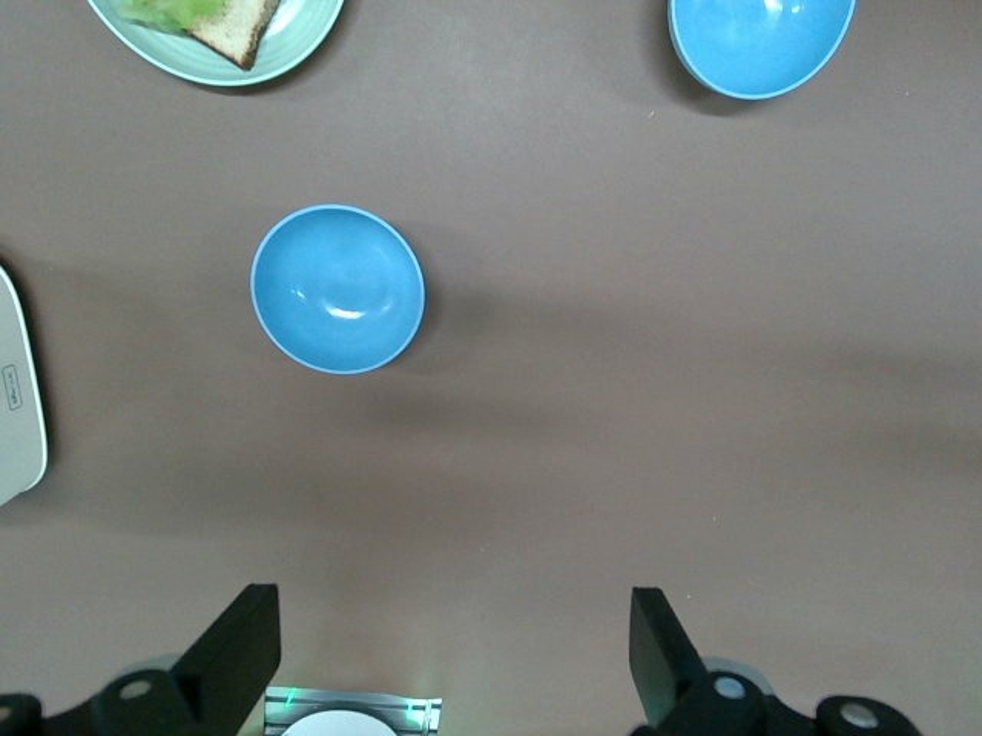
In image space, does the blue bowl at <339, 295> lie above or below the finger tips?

above

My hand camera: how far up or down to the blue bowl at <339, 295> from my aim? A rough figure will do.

10 centimetres up

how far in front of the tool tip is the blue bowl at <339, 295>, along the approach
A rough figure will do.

35 centimetres

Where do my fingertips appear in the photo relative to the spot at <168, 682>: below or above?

above

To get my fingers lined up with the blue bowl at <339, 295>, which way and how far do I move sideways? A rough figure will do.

12 centimetres left

